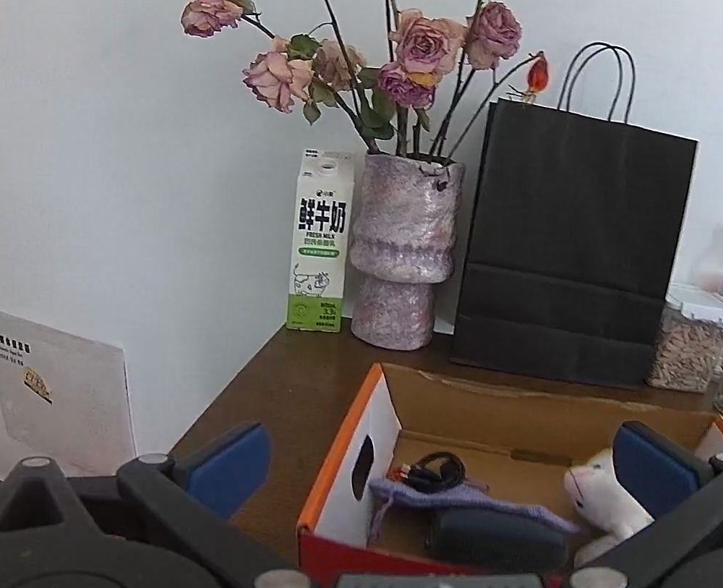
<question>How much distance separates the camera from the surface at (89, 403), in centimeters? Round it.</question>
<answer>Along the camera's viewing axis, the surface at (89, 403) is 98 cm out.</answer>
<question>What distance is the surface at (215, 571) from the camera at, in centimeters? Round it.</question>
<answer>From where the picture was taken, the surface at (215, 571) is about 7 cm away.</answer>
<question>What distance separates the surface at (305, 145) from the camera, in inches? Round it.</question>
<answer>Measured from the camera, the surface at (305, 145) is 30 in away.</answer>
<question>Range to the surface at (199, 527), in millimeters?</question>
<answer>Looking through the camera, the surface at (199, 527) is about 75 mm away.</answer>
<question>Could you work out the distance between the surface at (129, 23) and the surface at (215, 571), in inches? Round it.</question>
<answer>The surface at (129, 23) and the surface at (215, 571) sit about 36 in from each other.</answer>
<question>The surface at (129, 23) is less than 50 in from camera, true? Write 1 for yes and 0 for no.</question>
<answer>1</answer>
